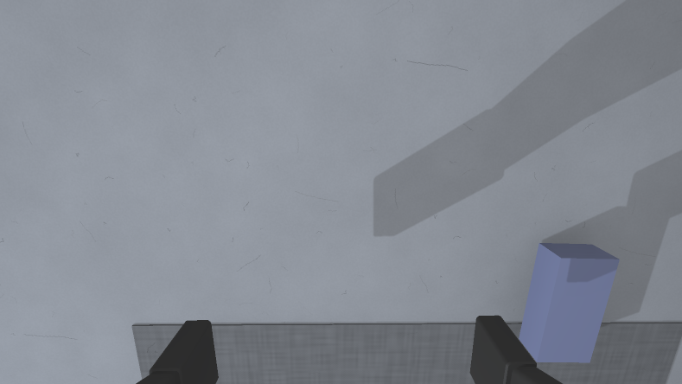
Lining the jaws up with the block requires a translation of 10 cm to the right and 0 cm up.
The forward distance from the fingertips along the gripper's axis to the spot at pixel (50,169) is 4 cm.
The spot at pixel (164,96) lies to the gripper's left.
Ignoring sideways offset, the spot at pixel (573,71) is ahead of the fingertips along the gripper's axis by 4 cm.
